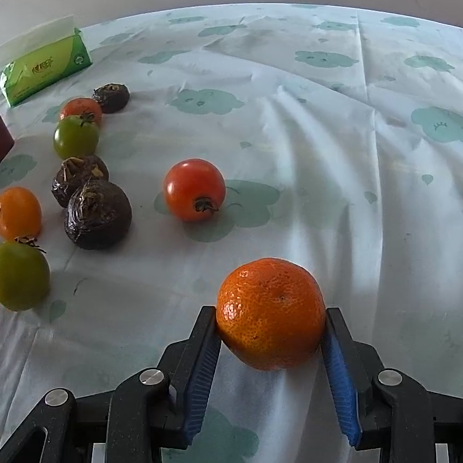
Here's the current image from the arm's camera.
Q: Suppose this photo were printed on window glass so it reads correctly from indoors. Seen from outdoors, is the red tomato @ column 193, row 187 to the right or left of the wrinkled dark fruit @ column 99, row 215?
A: Left.
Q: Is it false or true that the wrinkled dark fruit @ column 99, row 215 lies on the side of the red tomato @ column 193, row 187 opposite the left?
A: False.
